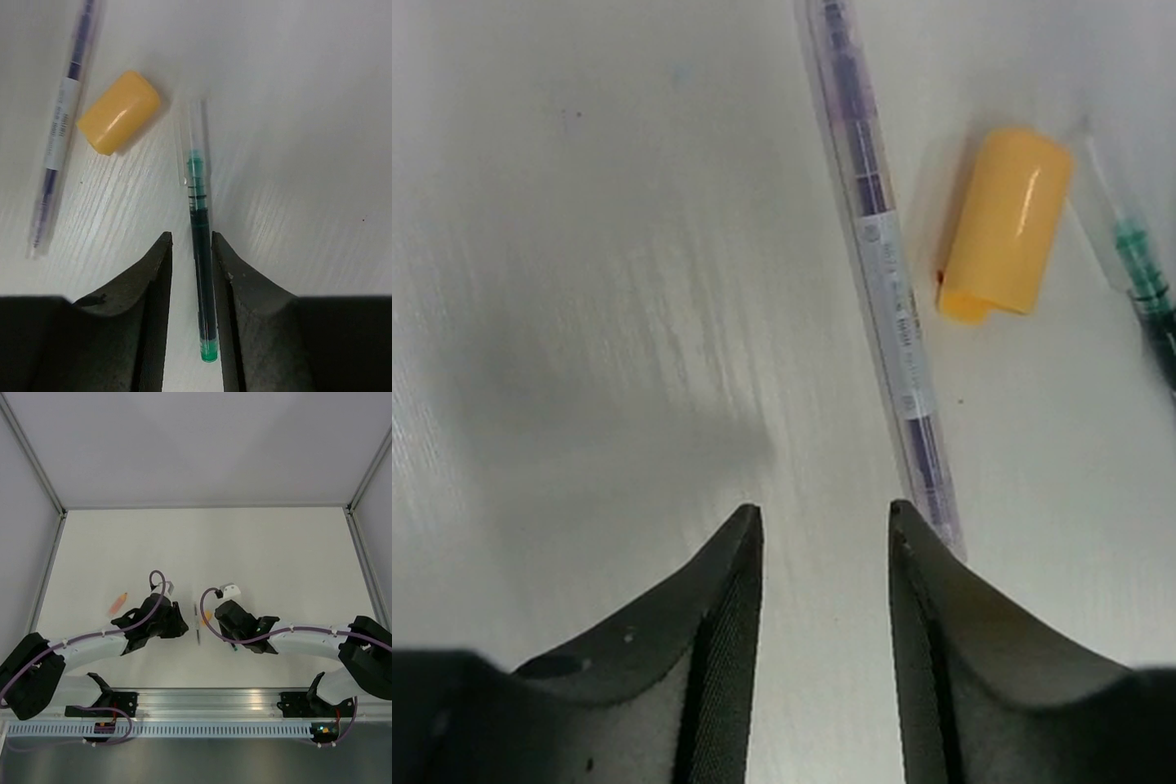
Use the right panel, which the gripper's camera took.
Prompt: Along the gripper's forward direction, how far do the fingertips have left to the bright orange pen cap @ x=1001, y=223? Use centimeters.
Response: 6.4 cm

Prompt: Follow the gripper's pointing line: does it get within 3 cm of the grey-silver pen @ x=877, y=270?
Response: Yes

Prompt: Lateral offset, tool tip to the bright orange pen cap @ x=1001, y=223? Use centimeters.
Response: Right 4.1 cm

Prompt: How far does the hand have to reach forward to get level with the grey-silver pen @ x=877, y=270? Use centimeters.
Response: 6.0 cm

